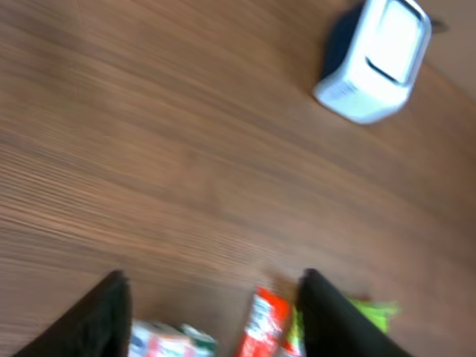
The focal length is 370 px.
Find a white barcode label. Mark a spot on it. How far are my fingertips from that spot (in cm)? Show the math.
Where the fingertips would meet: pixel (212, 290), depth ~ 9.5 cm
White barcode label: pixel (258, 324), depth ~ 32.6 cm
Ahead = object depth - fingertip depth = 32.6 - 9.5 = 23.1 cm
Right of the fingertips ~ 3.9 cm
Down from the fingertips ~ 11.3 cm
Straight-line distance = sqrt(ahead**2 + right**2 + down**2) = sqrt(23.1**2 + 3.9**2 + 11.3**2) = 26.0 cm
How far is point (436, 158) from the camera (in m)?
0.530
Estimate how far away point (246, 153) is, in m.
0.357
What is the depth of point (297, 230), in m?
0.373
